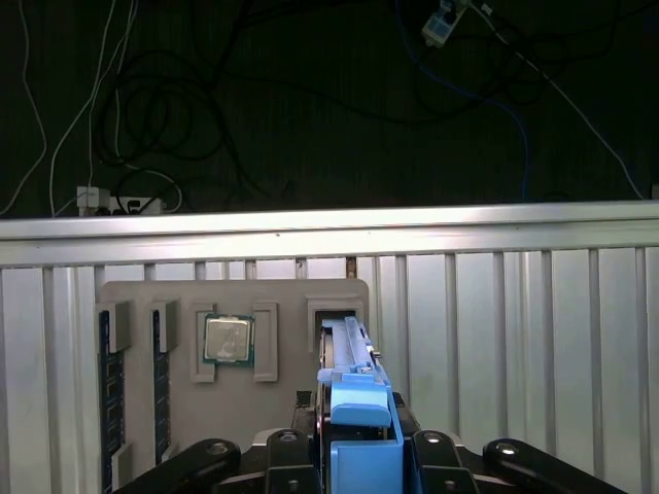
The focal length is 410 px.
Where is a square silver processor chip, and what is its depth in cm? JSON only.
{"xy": [228, 333], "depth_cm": 30.1}
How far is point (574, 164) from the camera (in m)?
1.18
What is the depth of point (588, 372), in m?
0.33
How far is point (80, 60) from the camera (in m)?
1.14
